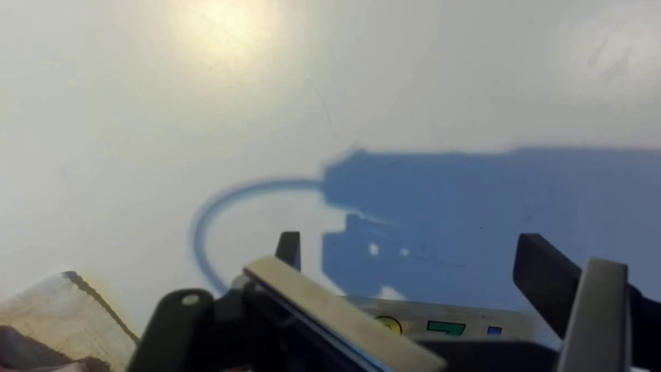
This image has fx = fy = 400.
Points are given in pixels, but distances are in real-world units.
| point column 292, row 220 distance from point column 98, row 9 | 179 mm |
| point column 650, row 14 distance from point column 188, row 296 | 312 mm |
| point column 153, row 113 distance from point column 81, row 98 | 46 mm |
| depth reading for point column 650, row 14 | 253 mm |
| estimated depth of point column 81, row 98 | 263 mm |
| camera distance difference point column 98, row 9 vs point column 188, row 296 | 148 mm |
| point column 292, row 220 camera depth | 283 mm |
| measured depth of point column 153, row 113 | 265 mm |
